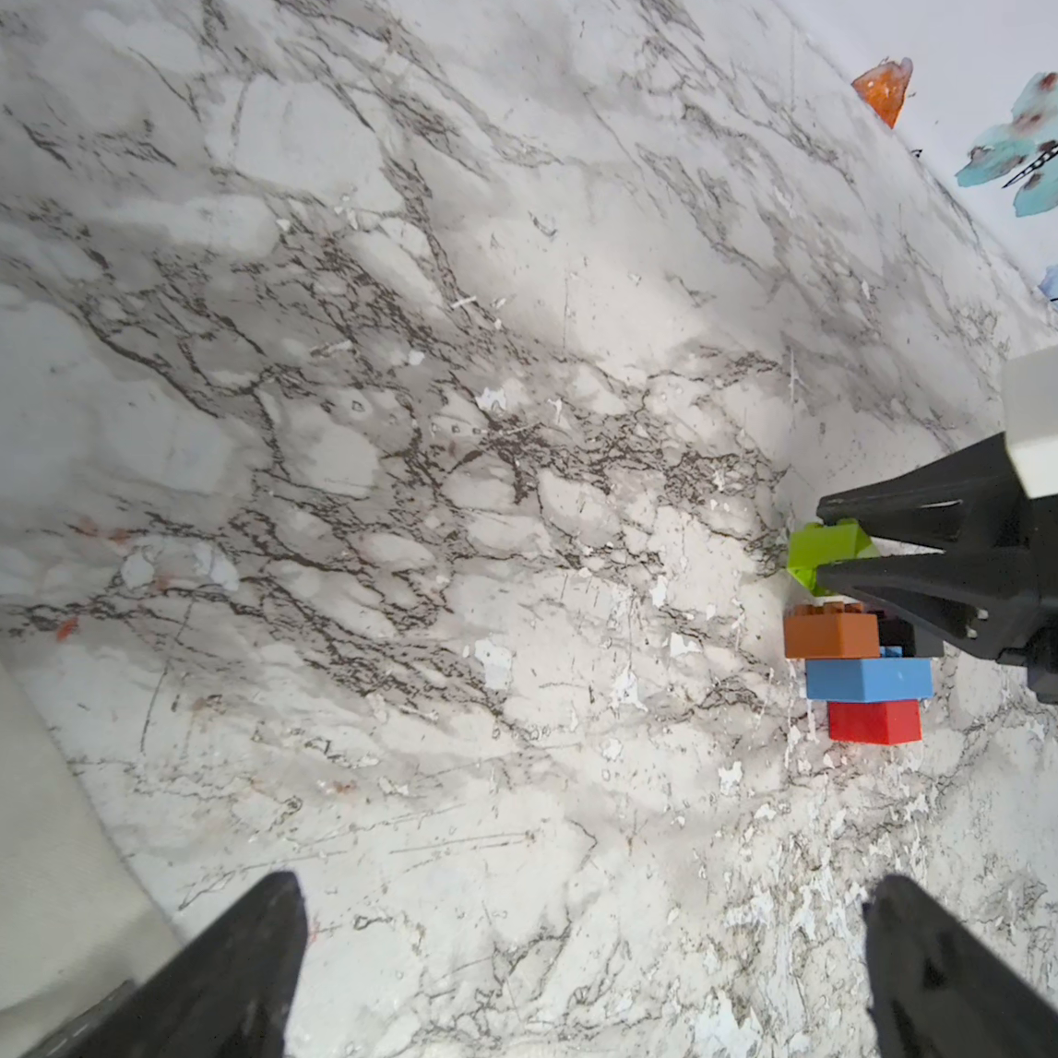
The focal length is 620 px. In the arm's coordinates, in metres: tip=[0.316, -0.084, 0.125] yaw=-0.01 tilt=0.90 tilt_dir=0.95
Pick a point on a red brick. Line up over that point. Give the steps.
Red brick: at (873, 721)
Where the gripper would land: (357, 801)
Offset right in the image ≈ 0.235 m
Offset up in the image ≈ 0.018 m
Image right, in the arm's axes = (cos(yaw), sin(yaw)) = (cos(-0.01), sin(-0.01)) = (1.000, -0.010)
Image up, in the arm's axes = (-sin(yaw), cos(yaw)) = (0.010, 1.000)
Move = offset right × image right + offset up × image up = 0.235 × (1.000, -0.010) + 0.018 × (0.010, 1.000) = (0.235, 0.016) m
Target = tip + move = (0.316, -0.084) + (0.235, 0.016) = (0.551, -0.068) m
Distance to move = √(0.235² + 0.016²) = 0.236 m
Already lined up (within 0.02 m)? 0.236 ≥ 0.02, so no
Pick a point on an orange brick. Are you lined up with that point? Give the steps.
Orange brick: at (829, 632)
Where the gripper would land: (357, 801)
Offset right in the image ≈ 0.201 m
Offset up in the image ≈ 0.056 m
Image right, in the arm's axes = (cos(yaw), sin(yaw)) = (cos(-0.01), sin(-0.01)) = (1.000, -0.010)
Image up, in the arm's axes = (-sin(yaw), cos(yaw)) = (0.010, 1.000)
Move = offset right × image right + offset up × image up = 0.201 × (1.000, -0.010) + 0.056 × (0.010, 1.000) = (0.202, 0.054) m
Target = tip + move = (0.316, -0.084) + (0.202, 0.054) = (0.518, -0.030) m
Distance to move = √(0.202² + 0.054²) = 0.209 m
Lined up (within 0.02 m)? 0.209 ≥ 0.02, so no
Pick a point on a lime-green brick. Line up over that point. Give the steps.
Lime-green brick: at (829, 549)
Where the gripper would land: (357, 801)
Offset right in the image ≈ 0.173 m
Offset up in the image ≈ 0.086 m
Image right, in the arm's axes = (cos(yaw), sin(yaw)) = (cos(-0.01), sin(-0.01)) = (1.000, -0.010)
Image up, in the arm's axes = (-sin(yaw), cos(yaw)) = (0.010, 1.000)
Move = offset right × image right + offset up × image up = 0.173 × (1.000, -0.010) + 0.086 × (0.010, 1.000) = (0.174, 0.084) m
Target = tip + move = (0.316, -0.084) + (0.174, 0.084) = (0.490, 0.000) m
Distance to move = √(0.174² + 0.084²) = 0.193 m
Already lined up (within 0.02 m)? 0.193 ≥ 0.02, so no
